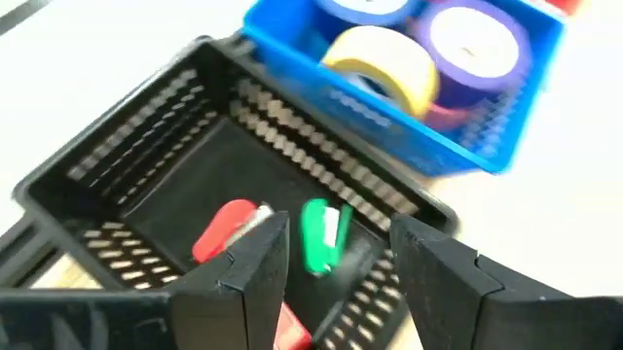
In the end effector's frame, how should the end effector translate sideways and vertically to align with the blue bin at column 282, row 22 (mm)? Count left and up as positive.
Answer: [27, 77]
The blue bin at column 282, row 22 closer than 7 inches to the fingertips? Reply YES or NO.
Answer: YES
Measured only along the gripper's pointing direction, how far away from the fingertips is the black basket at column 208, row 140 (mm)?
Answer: 89
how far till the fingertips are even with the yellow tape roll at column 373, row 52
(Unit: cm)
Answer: 6.5
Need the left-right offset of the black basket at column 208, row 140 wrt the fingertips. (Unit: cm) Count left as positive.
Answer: 7.3
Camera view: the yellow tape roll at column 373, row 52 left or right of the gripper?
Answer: right
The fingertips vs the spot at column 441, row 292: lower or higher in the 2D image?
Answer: higher
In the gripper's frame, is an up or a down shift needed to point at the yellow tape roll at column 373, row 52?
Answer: up
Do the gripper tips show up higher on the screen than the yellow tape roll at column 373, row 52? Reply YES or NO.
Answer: NO
